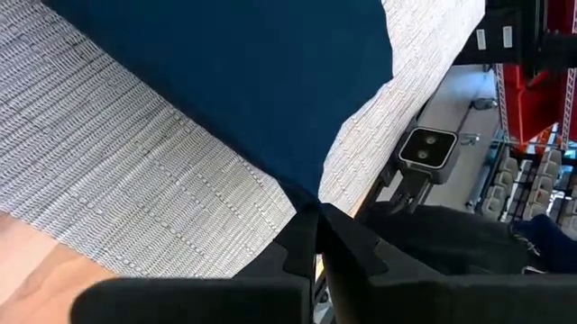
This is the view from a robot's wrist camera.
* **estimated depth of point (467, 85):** 230.3cm
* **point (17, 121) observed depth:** 10.8cm
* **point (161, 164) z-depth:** 14.7cm
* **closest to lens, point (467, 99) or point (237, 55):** Point (237, 55)
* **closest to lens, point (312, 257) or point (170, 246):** Point (312, 257)
